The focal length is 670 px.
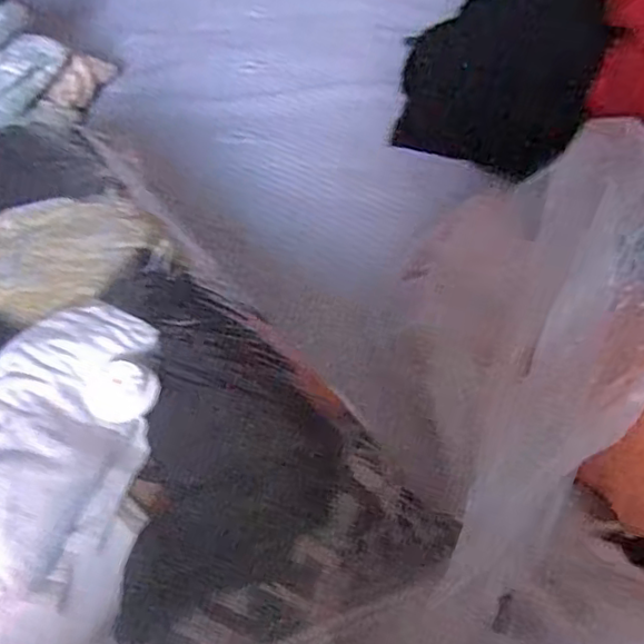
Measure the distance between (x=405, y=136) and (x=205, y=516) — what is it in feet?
2.787

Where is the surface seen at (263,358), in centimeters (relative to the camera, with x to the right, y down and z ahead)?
(-4.8, 3.2, 52.1)

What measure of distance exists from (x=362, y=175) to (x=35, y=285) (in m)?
0.667

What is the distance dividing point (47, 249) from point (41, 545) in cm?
29.5

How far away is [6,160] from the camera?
725 mm

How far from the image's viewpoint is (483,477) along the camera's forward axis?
0.437m

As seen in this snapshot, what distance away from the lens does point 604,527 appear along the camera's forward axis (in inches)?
16.08

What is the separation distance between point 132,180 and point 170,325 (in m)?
0.324

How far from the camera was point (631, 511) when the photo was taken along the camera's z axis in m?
0.393

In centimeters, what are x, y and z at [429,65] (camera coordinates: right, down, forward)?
(15.1, -36.6, 115.1)

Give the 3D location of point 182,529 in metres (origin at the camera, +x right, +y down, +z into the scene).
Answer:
(-0.097, 0.145, 0.437)

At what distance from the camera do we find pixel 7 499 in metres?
0.410

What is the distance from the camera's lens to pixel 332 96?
125.2 cm

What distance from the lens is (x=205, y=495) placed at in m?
0.450

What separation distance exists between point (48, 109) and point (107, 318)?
0.671m

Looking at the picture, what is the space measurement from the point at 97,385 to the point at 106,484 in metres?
0.072

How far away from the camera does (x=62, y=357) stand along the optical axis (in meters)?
0.483

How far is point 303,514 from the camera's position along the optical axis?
0.455m
